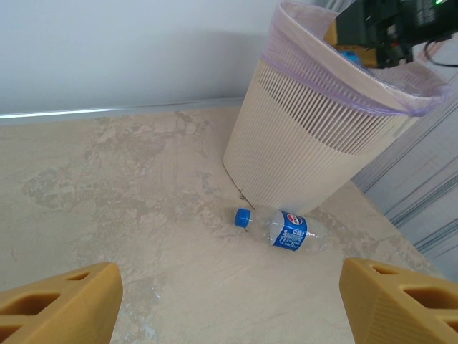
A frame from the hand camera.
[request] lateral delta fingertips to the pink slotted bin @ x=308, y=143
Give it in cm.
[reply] right: 11.3 cm
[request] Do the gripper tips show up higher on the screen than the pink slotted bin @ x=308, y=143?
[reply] no
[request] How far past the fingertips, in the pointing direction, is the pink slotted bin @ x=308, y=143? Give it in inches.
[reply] roughly 11.9 in
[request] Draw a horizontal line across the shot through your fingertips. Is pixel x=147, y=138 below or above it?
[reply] above
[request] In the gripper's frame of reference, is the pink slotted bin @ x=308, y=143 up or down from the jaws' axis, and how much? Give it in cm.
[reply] down: 6.8 cm
